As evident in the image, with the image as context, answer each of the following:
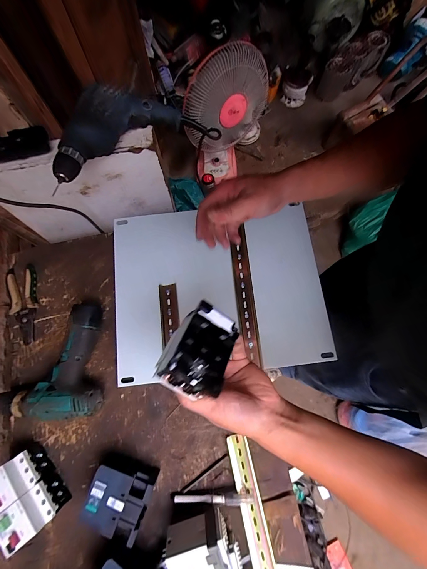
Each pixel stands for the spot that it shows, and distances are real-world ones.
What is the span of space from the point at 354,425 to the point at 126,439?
110.4cm

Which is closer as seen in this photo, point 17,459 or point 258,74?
point 17,459

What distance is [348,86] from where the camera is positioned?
5.095 feet

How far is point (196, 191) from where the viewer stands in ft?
4.27

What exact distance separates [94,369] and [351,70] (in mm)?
2064

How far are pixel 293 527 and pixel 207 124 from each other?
132.5 centimetres

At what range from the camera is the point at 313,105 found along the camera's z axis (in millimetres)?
1568

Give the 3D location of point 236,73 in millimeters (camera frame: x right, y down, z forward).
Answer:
(88, -828, 985)

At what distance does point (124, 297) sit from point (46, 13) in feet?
2.61

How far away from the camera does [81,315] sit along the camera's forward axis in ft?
1.52

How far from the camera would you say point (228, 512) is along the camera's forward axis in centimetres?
42.9

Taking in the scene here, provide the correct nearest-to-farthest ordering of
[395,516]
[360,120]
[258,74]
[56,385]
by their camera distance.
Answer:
[395,516] < [56,385] < [258,74] < [360,120]

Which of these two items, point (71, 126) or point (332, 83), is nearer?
point (71, 126)

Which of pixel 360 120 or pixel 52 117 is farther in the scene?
pixel 360 120

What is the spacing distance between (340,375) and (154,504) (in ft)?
1.49

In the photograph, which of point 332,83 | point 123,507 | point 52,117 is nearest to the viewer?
point 123,507

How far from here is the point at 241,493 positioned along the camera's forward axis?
429 mm

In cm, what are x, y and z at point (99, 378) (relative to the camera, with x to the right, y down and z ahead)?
(-21.7, 17.8, 48.3)

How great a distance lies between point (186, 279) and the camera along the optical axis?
1.681ft

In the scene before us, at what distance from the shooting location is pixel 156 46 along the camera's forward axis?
1429 mm

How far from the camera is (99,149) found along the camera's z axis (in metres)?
0.45

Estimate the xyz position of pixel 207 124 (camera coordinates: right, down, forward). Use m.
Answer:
(-0.028, -0.712, 1.123)

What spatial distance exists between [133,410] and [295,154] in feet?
5.47
